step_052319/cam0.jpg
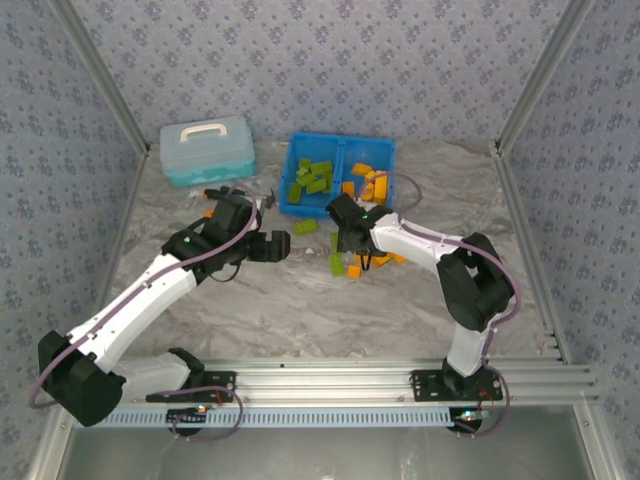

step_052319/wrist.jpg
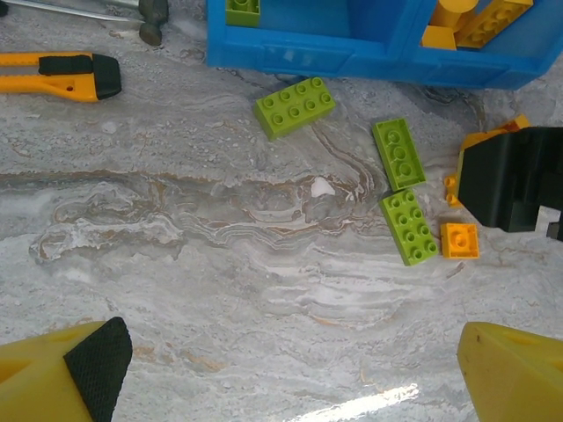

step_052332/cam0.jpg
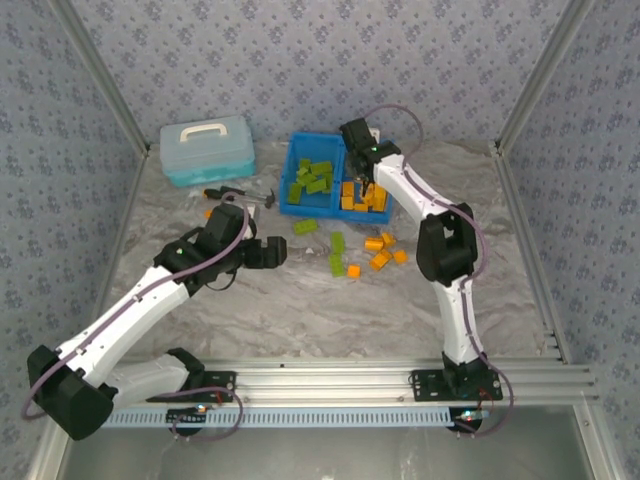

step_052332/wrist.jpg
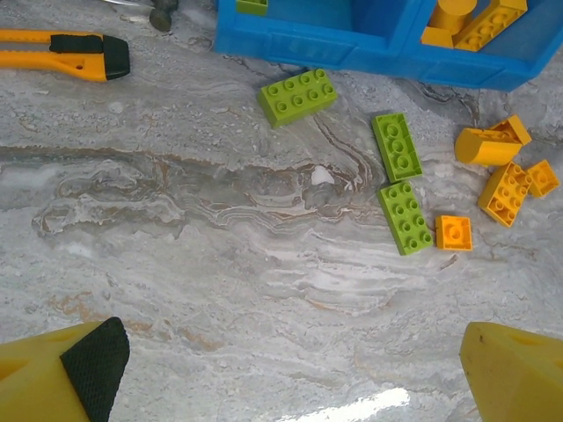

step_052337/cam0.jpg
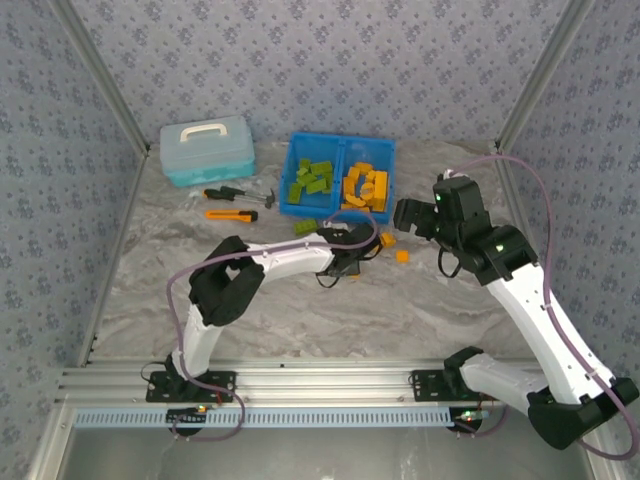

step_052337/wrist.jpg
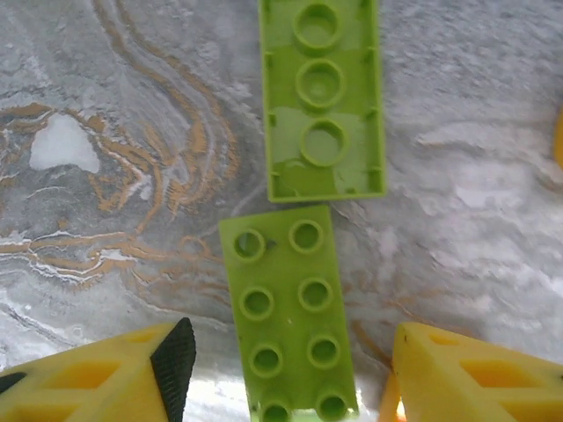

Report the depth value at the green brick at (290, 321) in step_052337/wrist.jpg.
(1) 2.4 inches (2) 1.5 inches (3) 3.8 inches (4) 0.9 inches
(3)
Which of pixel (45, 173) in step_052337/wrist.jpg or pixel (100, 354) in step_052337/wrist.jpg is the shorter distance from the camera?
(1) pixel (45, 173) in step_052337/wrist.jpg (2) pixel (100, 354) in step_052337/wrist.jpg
(2)
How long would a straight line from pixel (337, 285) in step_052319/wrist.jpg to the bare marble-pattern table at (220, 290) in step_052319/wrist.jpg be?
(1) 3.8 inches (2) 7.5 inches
(1)
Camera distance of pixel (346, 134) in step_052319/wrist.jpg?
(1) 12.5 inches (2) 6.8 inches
(1)
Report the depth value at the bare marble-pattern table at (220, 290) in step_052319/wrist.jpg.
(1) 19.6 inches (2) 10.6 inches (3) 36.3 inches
(2)
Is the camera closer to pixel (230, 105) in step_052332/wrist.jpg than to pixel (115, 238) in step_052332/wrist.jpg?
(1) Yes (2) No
(2)
